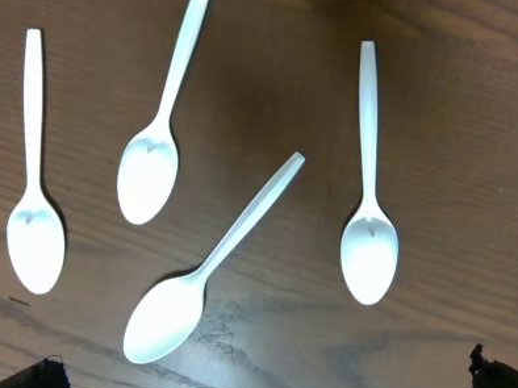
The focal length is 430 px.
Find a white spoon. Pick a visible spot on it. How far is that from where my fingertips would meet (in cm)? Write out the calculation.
Where the fingertips would meet: pixel (261, 384), depth ≈ 9.5 cm
White spoon: pixel (370, 237), depth ≈ 27.9 cm
Ahead = object depth - fingertip depth = 27.9 - 9.5 = 18.4 cm
Right of the fingertips ≈ 6.9 cm
Down from the fingertips ≈ -3.1 cm
Distance = √(ahead² + right² + down²) = √(18.4² + 6.9² + (-3.1)²) = 19.9 cm
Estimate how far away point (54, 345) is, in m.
0.28
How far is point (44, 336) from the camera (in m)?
0.28
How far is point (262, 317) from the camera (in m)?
0.28
